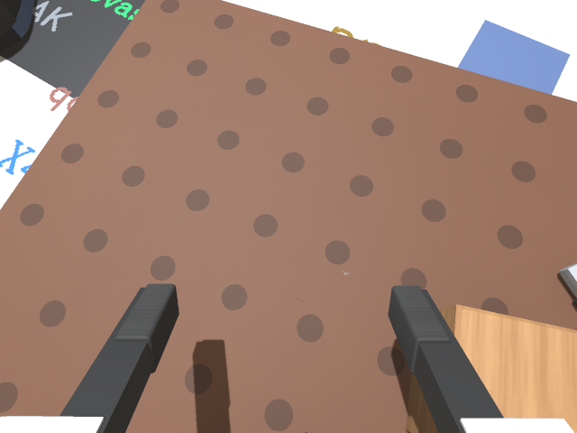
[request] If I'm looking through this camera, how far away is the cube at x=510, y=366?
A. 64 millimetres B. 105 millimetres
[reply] B
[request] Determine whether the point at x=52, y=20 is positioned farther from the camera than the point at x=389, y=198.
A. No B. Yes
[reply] B
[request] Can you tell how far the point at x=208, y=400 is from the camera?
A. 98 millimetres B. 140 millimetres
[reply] B
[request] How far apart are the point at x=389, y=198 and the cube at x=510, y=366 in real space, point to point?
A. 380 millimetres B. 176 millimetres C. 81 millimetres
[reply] C
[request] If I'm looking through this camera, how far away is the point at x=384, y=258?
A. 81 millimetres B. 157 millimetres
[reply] B
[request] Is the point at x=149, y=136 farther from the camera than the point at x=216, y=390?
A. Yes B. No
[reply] A
